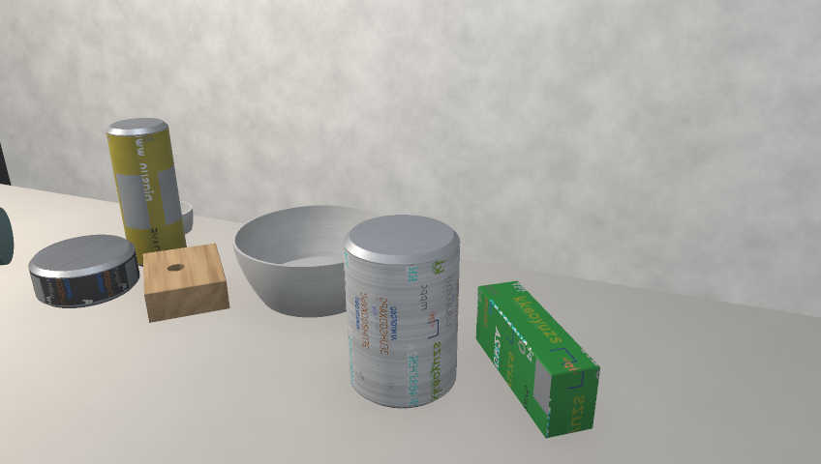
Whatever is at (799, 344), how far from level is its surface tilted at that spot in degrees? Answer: 0 deg
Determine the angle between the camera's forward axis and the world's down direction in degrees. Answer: 67 deg
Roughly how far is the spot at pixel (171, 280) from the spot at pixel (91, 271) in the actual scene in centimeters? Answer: 6.8 centimetres
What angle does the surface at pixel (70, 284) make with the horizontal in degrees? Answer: 90 deg
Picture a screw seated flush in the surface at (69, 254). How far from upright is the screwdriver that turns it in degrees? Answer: 0 deg
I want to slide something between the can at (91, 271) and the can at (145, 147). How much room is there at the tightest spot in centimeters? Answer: 0.5 centimetres
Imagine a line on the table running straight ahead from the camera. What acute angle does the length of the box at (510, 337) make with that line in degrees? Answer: 16 deg
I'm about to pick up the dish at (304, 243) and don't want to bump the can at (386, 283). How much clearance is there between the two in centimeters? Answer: 4.9 centimetres
